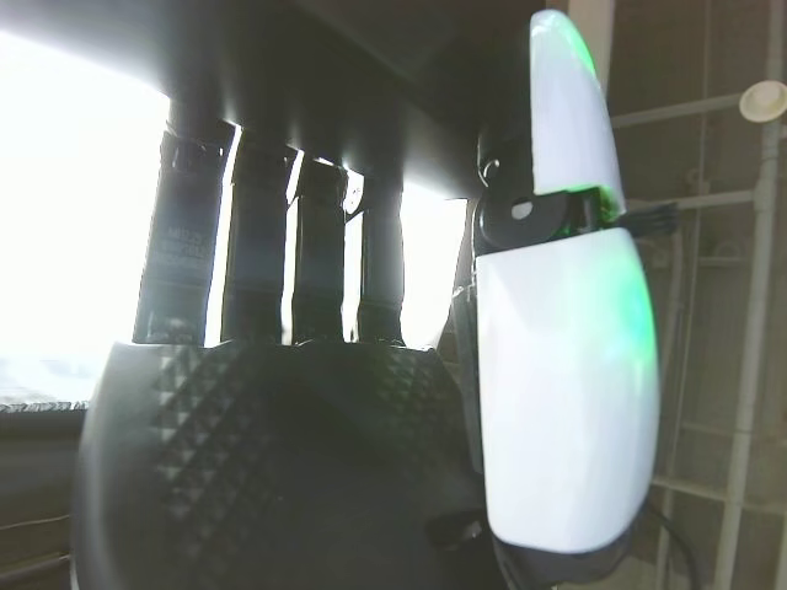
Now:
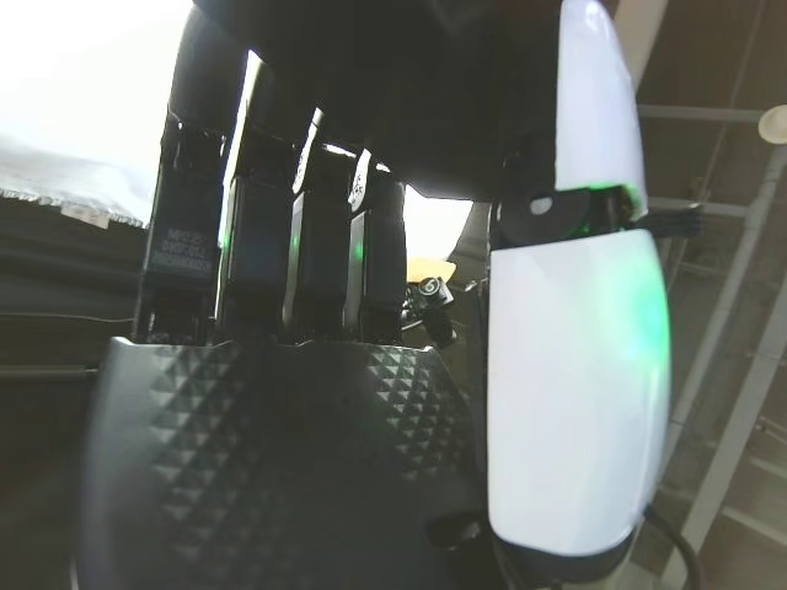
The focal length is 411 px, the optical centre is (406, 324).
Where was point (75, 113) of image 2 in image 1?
out of view
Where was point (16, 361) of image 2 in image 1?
out of view
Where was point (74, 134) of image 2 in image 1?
out of view
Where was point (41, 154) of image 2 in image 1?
out of view
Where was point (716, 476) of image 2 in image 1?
out of view
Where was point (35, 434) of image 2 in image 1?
out of view
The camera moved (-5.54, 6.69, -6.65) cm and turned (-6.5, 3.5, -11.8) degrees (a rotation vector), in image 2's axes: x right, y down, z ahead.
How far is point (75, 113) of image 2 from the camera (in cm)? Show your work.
Same point in image 1: out of view, so can't triangulate
Depth ≈ 32.2 cm
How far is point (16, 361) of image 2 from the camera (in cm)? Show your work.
Same point in image 1: out of view, so can't triangulate
Depth ≈ 45.1 cm
